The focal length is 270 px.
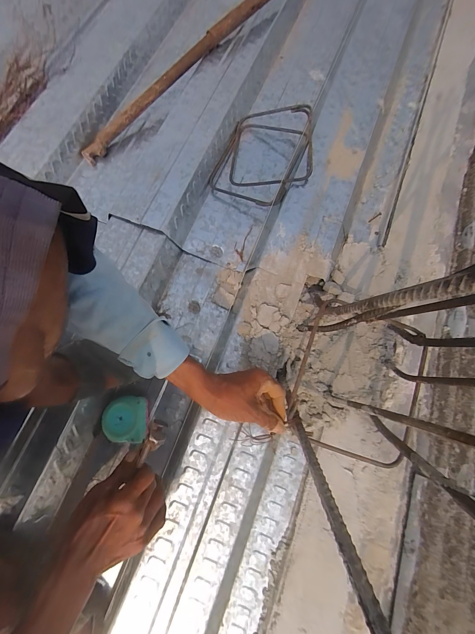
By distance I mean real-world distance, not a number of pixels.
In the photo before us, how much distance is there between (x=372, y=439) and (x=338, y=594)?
0.249 metres

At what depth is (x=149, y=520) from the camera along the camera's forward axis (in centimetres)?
33.5

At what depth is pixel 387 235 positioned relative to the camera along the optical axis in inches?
23.50

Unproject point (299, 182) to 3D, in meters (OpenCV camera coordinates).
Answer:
(0.133, -0.289, 0.579)

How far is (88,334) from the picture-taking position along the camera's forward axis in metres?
0.337

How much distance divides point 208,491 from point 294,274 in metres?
0.410

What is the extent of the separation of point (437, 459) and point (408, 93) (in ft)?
3.548

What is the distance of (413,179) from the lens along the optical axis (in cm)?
63.3

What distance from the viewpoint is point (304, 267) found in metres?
0.535

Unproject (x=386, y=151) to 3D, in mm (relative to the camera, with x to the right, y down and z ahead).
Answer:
(370, -409, 669)

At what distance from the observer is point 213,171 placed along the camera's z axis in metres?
0.635

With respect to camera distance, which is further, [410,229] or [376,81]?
[376,81]

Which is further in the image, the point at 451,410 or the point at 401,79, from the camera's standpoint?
the point at 451,410

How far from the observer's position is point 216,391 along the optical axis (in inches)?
13.96

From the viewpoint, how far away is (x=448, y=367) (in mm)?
969

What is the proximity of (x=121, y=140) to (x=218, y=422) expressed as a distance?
0.717 m

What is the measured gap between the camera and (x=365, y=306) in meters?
0.283

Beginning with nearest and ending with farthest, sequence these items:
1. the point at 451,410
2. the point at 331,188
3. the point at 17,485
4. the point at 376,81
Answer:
1. the point at 17,485
2. the point at 331,188
3. the point at 376,81
4. the point at 451,410

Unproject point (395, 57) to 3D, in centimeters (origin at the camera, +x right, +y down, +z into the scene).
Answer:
(39.7, -65.0, 67.9)

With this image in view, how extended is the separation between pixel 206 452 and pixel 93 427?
220 millimetres

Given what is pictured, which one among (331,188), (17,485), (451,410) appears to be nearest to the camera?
(17,485)

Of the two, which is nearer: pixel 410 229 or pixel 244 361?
pixel 244 361

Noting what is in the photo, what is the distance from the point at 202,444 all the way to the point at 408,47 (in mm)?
1103
